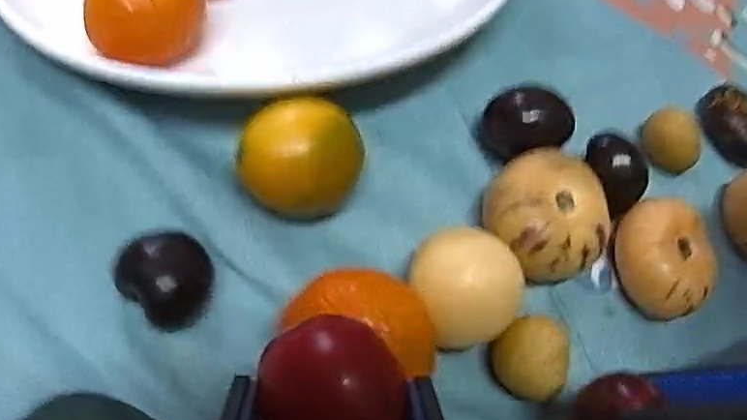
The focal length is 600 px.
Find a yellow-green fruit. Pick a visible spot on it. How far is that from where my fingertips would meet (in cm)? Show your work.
Where the fingertips would meet: at (328, 395), depth ≈ 13.1 cm
Yellow-green fruit: at (530, 358), depth ≈ 17.2 cm
Ahead = object depth - fingertip depth = 17.2 - 13.1 = 4.1 cm
Right of the fingertips ≈ 6.2 cm
Down from the fingertips ≈ 0.1 cm
Straight-line distance = sqrt(ahead^2 + right^2 + down^2) = sqrt(4.1^2 + 6.2^2 + 0.1^2) = 7.4 cm
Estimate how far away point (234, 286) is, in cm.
18.9
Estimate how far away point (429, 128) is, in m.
0.223
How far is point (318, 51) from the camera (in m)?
0.226
